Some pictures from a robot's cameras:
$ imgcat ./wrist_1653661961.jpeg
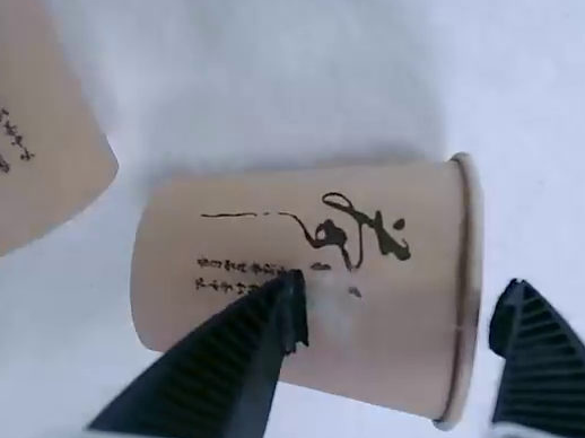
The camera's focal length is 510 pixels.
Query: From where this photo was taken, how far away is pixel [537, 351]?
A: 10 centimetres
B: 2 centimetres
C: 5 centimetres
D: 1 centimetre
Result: A
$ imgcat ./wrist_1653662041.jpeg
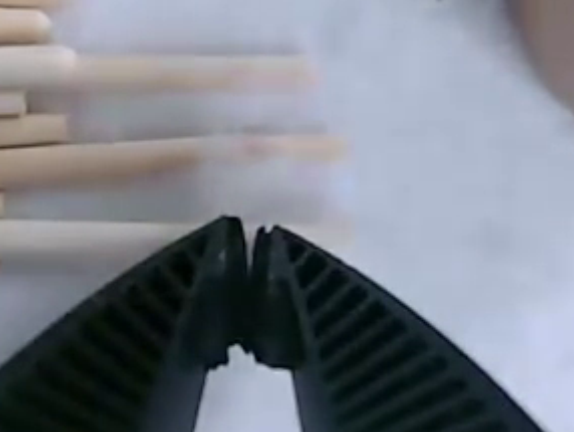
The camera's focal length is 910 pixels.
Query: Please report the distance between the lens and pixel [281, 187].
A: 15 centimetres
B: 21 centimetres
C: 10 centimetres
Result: A
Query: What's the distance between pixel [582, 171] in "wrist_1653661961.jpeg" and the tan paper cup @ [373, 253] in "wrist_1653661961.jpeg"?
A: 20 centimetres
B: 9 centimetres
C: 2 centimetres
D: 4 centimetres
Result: B
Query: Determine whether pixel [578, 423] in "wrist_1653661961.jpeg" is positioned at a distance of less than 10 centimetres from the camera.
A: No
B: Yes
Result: B
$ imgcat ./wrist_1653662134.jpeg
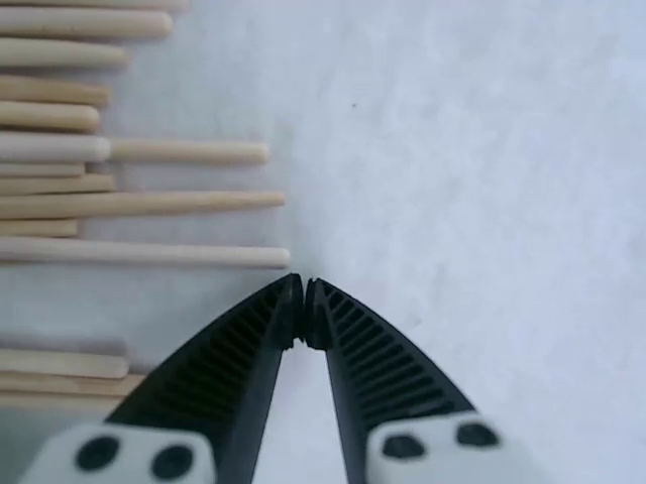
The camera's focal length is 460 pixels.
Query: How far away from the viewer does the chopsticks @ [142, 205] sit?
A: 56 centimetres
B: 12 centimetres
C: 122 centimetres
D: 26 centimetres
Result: B
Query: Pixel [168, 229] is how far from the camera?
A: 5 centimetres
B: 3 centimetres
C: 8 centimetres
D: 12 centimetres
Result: D
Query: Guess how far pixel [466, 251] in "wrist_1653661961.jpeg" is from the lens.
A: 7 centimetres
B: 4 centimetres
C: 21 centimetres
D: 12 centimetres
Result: D
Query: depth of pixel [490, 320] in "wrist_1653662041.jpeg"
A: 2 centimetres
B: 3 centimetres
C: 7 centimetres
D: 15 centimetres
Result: D
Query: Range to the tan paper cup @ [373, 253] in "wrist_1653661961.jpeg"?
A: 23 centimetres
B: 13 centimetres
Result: B
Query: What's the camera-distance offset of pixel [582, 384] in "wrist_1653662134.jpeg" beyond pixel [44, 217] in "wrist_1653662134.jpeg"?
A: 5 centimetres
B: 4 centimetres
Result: B
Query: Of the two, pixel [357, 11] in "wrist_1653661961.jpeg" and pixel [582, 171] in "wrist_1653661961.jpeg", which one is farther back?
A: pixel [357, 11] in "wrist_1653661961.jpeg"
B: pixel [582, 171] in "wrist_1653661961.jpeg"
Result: B
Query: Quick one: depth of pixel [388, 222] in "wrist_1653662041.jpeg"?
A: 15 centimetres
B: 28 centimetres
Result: A
